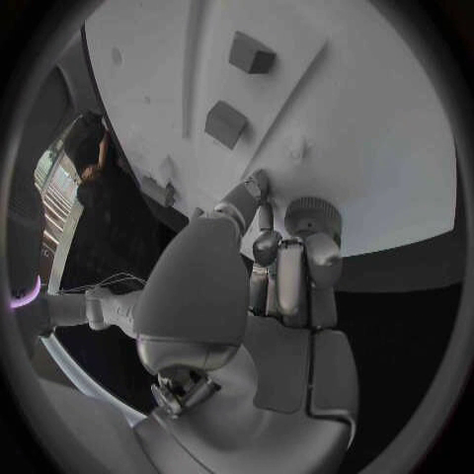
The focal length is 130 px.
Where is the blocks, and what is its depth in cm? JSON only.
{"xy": [225, 123], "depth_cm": 6.7}
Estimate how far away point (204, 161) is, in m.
0.131
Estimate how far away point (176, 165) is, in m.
0.164
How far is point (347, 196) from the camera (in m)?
0.088
